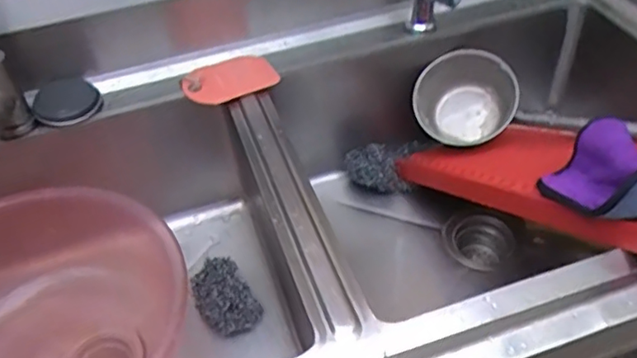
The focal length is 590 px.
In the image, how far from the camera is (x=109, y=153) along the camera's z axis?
2.592ft

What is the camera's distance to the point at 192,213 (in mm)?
887

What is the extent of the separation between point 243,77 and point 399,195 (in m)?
0.31

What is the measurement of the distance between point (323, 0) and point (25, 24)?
0.39m

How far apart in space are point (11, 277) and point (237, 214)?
12.80 inches

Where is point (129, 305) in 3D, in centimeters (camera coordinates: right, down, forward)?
(-26.5, 17.8, 83.3)

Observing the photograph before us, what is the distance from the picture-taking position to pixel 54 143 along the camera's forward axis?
75.5cm

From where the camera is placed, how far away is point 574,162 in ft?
2.13

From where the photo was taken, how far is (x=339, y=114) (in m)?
0.88

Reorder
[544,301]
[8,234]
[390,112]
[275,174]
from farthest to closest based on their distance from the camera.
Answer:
[390,112]
[8,234]
[275,174]
[544,301]

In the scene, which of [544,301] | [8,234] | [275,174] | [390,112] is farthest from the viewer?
[390,112]

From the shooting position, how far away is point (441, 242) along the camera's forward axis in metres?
0.86

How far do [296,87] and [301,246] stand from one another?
0.30 meters

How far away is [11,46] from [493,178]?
0.60 metres

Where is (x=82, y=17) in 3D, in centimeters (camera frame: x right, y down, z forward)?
(-29.4, -20.1, 73.9)

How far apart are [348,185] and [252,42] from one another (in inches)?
10.61

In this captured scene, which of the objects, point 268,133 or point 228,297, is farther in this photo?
point 228,297

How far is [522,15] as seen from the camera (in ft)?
2.89

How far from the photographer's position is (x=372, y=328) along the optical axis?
1.699 feet

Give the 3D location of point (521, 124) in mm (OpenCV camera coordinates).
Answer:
(277, -75, 808)

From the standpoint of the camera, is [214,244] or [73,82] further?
[214,244]

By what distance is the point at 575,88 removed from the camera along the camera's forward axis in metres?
0.95

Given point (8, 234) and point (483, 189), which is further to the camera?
point (8, 234)
